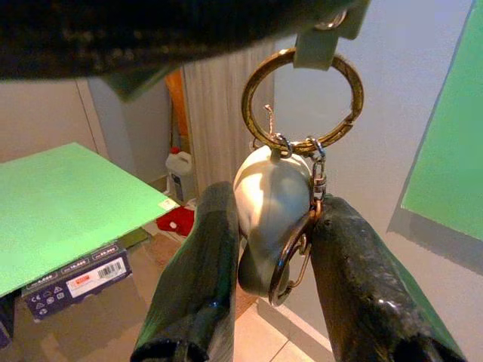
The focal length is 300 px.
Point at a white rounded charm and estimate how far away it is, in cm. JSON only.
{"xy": [270, 185], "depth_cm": 8.4}
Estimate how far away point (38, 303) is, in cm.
38.6
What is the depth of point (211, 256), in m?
0.064
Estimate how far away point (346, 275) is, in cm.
6.4
